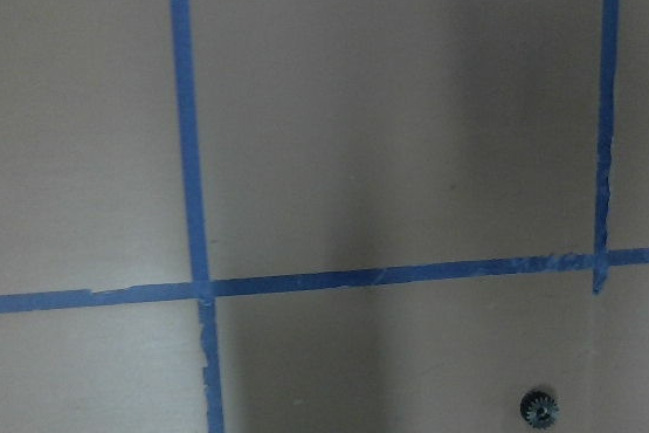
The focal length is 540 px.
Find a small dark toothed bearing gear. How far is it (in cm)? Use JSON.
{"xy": [539, 409], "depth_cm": 34.9}
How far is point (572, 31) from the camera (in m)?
0.316
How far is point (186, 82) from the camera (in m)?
0.301
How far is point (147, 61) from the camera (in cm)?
29.7
